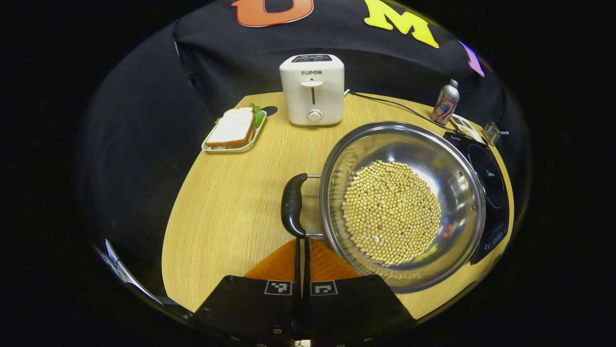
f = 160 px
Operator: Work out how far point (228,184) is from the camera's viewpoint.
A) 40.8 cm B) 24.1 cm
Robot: B)
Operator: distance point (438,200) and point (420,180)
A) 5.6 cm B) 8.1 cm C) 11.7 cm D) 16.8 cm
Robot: A)
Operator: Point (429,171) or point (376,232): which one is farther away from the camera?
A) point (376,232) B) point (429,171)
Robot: B)
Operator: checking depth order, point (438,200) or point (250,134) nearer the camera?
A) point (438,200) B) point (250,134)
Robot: A)
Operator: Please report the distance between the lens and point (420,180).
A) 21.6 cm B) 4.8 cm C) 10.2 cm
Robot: A)
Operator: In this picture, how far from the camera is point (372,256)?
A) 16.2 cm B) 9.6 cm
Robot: A)
